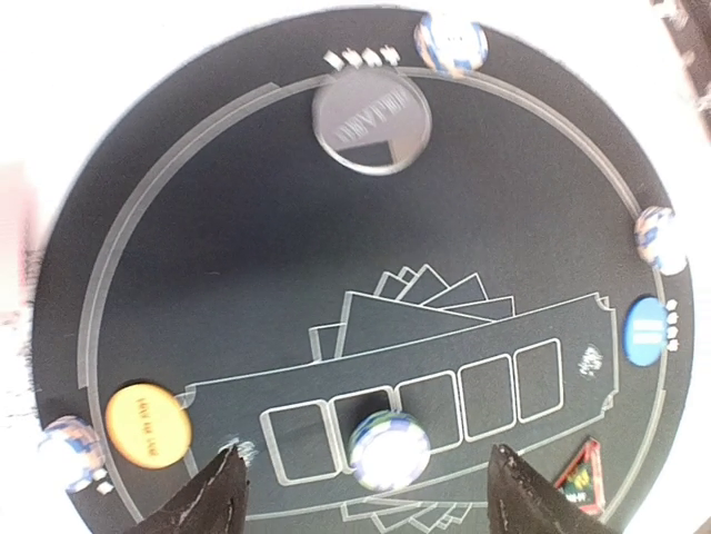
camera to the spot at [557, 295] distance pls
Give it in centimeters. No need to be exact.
20
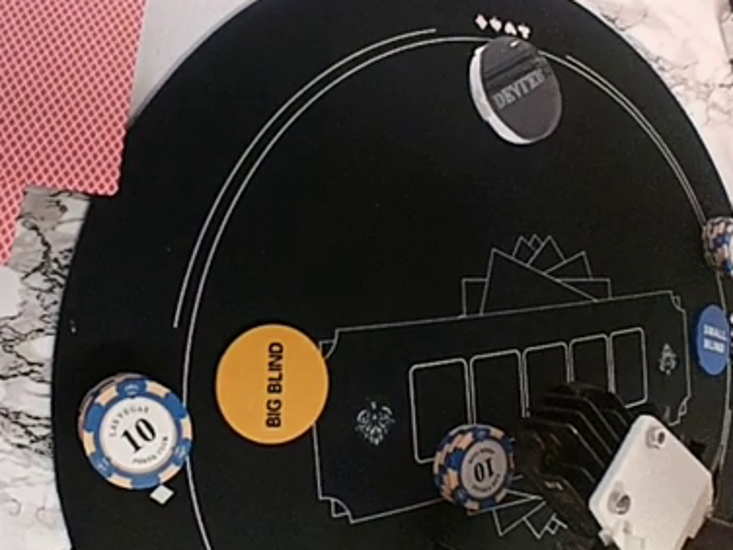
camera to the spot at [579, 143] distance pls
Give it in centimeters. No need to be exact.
37
